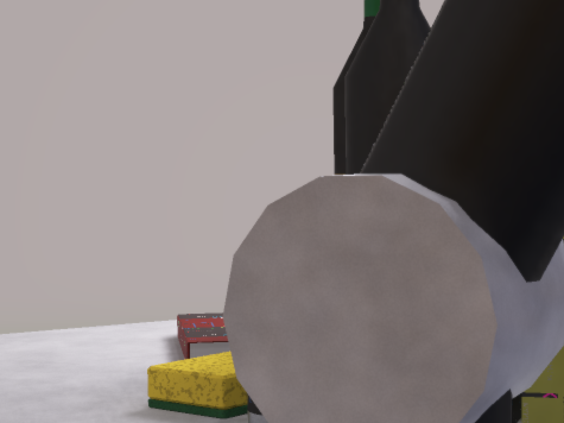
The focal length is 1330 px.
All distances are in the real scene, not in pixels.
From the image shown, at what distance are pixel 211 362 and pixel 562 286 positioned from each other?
41.3cm

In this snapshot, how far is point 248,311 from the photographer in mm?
515

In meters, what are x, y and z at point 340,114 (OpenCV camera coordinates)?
(0.052, -0.086, 1.185)

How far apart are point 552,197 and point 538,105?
0.039 meters

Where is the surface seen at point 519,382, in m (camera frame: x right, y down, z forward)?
(0.097, 0.070, 0.543)

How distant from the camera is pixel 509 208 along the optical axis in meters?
0.496

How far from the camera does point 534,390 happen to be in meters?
0.767

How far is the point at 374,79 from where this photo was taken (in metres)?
1.007

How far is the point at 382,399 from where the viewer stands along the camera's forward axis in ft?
1.615

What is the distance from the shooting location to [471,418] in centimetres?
50.1

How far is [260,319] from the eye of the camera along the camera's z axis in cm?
51.3

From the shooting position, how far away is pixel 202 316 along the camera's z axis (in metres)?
1.266

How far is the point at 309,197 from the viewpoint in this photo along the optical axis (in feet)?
1.645

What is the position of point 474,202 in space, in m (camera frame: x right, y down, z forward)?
(0.072, -0.003, 0.494)
